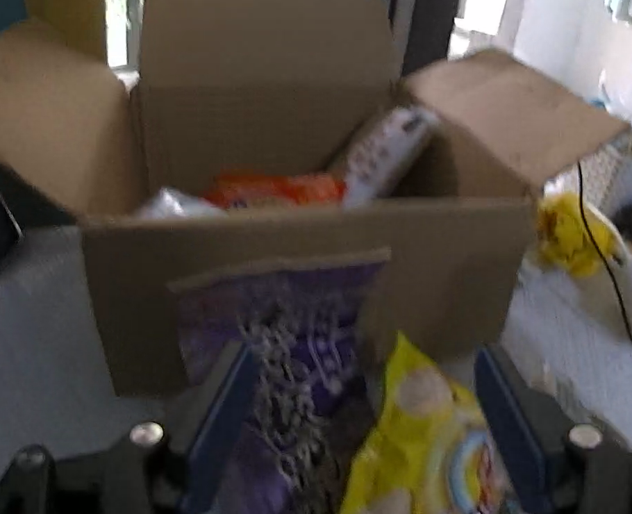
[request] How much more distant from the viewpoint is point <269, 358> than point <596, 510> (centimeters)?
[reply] 16.0 cm, approximately.
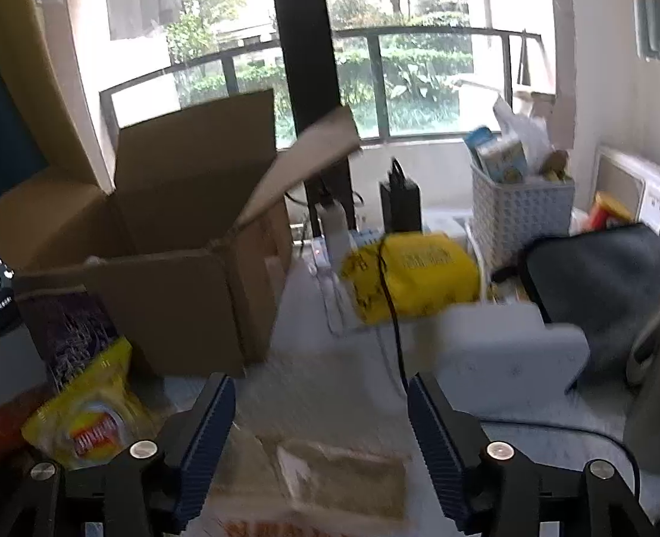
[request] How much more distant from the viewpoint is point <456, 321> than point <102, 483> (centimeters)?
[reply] 18.6 cm, approximately.
